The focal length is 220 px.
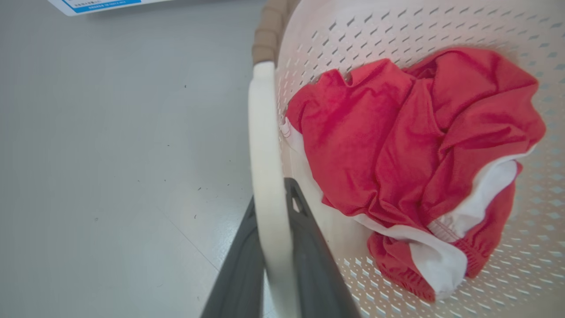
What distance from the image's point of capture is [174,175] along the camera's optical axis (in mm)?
228

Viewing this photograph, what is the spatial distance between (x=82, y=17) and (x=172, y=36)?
9.3 cm

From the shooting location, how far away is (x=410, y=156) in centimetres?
19.6

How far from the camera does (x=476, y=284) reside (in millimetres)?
176

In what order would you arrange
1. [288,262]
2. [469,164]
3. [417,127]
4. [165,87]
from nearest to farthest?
[288,262], [469,164], [417,127], [165,87]

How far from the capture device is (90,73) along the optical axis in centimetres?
21.6

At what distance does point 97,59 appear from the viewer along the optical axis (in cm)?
21.7

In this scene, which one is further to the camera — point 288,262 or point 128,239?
point 128,239

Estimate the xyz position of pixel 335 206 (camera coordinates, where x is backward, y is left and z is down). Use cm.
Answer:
(-22.5, -5.5, 5.6)

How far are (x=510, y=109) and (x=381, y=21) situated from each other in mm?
125

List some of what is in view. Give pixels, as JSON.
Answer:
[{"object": "blue label", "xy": [102, 4]}]

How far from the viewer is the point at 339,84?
211 millimetres

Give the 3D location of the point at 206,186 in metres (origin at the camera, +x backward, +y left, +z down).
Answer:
(-0.232, 0.079, 0.036)

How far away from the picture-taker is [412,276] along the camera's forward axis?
6.54 inches

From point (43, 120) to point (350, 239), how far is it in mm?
340

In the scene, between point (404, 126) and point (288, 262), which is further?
point (404, 126)

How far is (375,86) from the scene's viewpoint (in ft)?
0.68

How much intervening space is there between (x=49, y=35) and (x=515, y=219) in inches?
20.52
